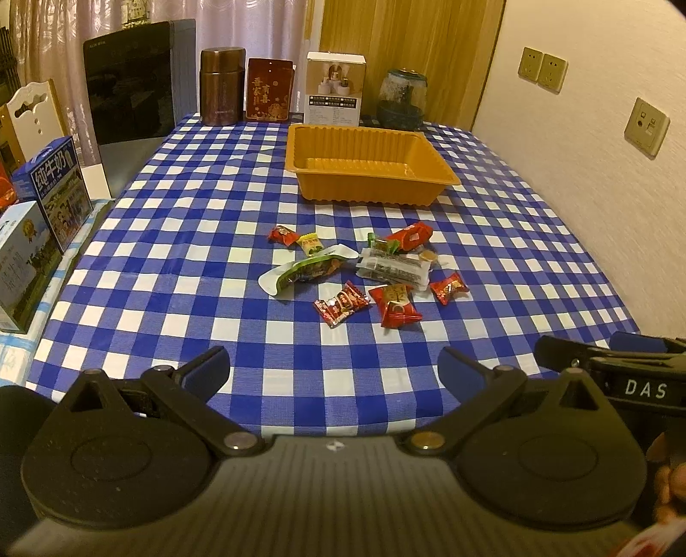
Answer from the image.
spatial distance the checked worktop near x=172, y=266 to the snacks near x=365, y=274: 239 millimetres
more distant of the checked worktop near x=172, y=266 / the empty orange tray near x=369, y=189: the empty orange tray
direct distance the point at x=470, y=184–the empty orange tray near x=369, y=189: 281 millimetres
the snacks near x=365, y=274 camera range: 387 millimetres
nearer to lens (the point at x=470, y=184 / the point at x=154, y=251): the point at x=154, y=251
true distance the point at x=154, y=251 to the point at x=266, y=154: 326 millimetres
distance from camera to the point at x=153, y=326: 295 millimetres
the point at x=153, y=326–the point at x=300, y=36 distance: 1568 millimetres
